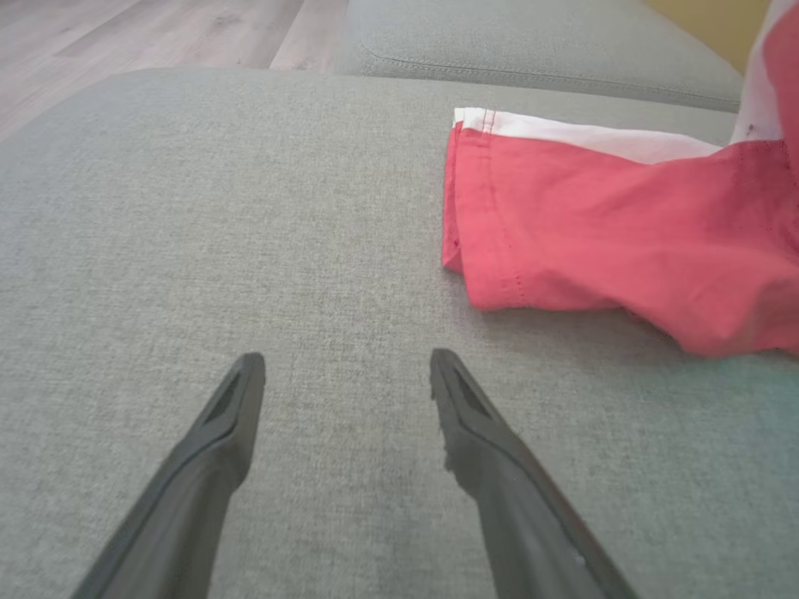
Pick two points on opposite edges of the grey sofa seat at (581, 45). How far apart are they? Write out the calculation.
Real size ≈ 51.8 cm
Edge pixels: (347, 23), (722, 59)
Apparent size = sqrt((722 - 347)^2 + (59 - 23)^2) = 377 px
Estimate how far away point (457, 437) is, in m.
0.08
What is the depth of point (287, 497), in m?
0.12
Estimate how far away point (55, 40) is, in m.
1.42
